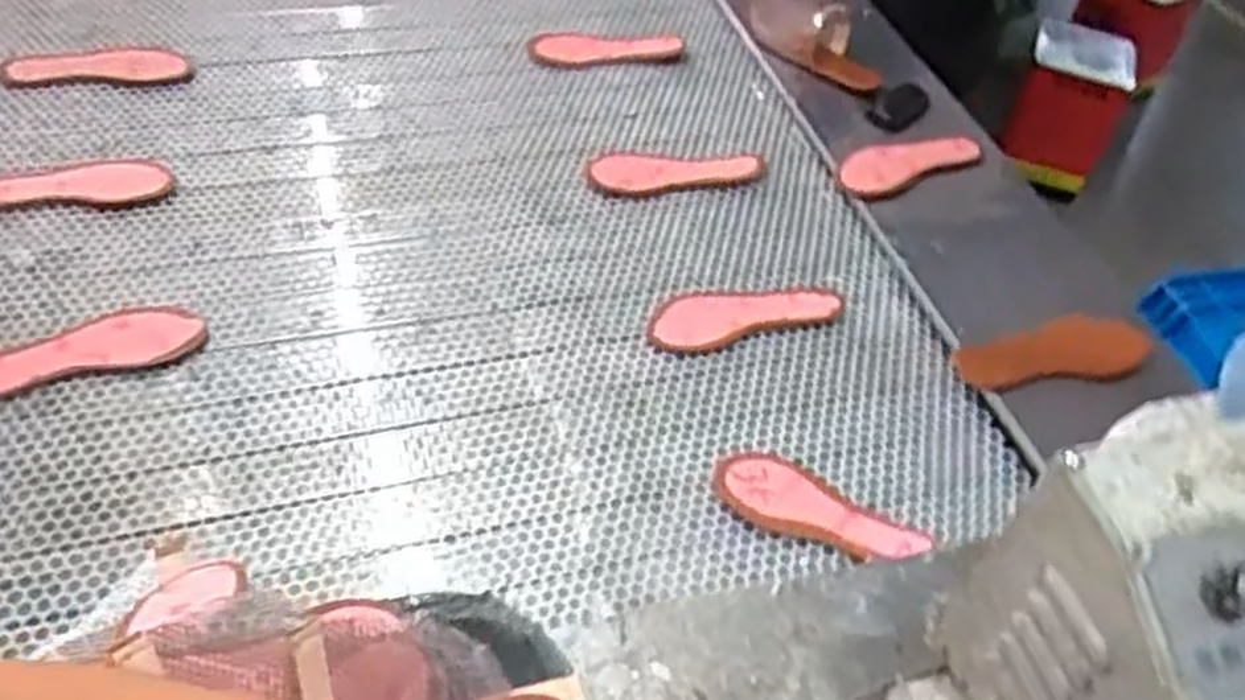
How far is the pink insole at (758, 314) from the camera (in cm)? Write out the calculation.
Endpoints: (649, 325), (838, 316)
Actual size ≈ 21.1 cm
Size in the image = sqrt((838 - 649)^2 + (325 - 316)^2) = 189 px
Focal length ≈ 1040 px
Depth = focal length * actual size / size in the image = 1040 * 21.1 / 189 = 116.1 cm
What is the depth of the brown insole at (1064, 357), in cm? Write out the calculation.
Endpoints: (951, 360), (1152, 340)
Actual size ≈ 21.8 cm
Size in the image = sqrt((1152 - 951)^2 + (360 - 340)^2) = 202 px
Depth = focal length * actual size / size in the image = 1040 * 21.8 / 202 = 112.2 cm
